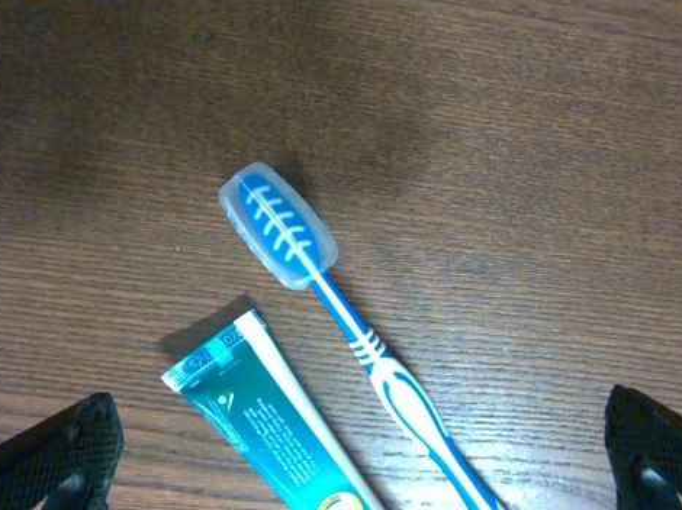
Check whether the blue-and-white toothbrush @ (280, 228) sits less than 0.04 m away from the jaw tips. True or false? False
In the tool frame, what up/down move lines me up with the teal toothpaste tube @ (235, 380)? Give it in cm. Down: 2.7 cm
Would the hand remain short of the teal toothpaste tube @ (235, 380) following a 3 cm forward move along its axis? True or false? True
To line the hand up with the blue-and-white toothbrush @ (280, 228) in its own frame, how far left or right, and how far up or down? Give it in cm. Left: 1.8 cm / up: 2.3 cm
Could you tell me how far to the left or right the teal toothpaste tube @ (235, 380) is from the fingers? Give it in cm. Left: 3.4 cm
